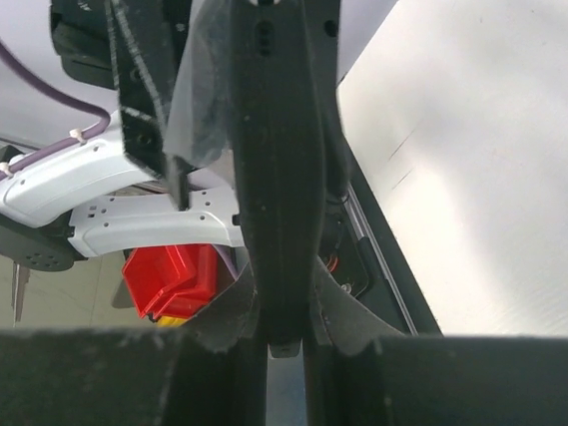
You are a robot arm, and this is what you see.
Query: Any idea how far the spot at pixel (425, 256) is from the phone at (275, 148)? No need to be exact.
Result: Around 14 inches, point to point.
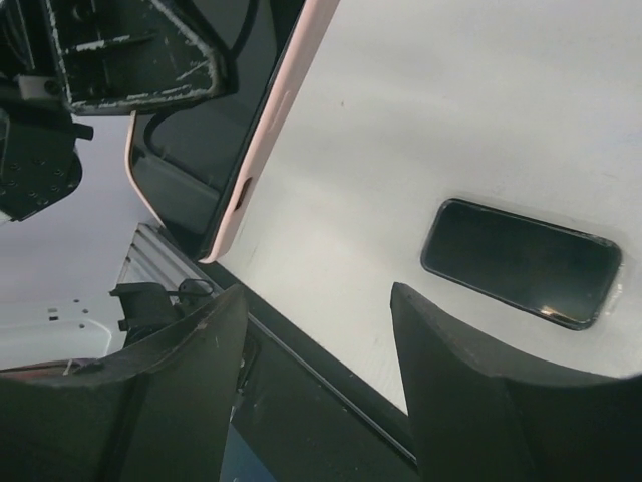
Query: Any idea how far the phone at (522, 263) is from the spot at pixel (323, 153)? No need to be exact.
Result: Around 11 inches, point to point.
